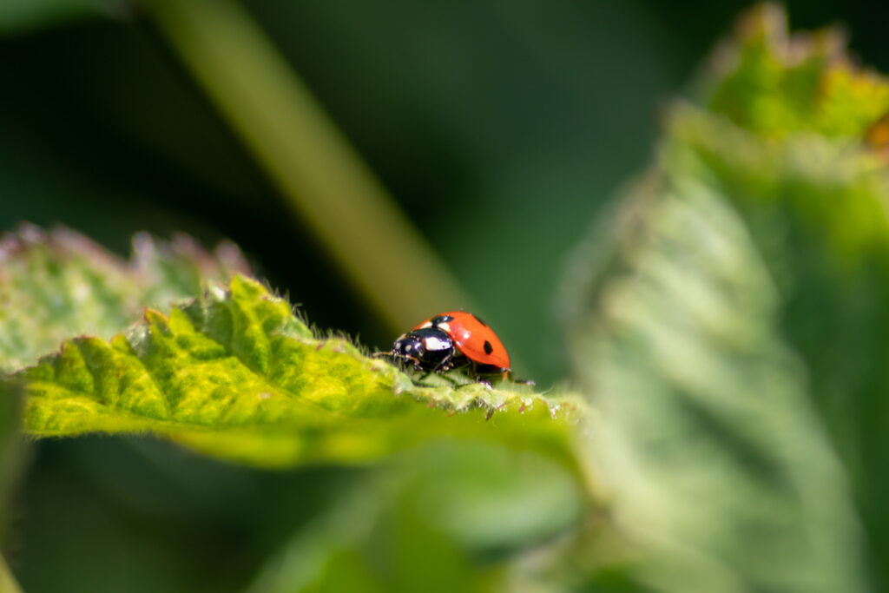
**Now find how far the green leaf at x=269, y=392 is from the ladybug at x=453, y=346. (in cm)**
Close to 2.2 cm.

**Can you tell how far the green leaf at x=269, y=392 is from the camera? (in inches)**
I'd say 3.0 in.

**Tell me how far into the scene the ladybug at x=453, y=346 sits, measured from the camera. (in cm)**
About 9.6 cm from the camera.

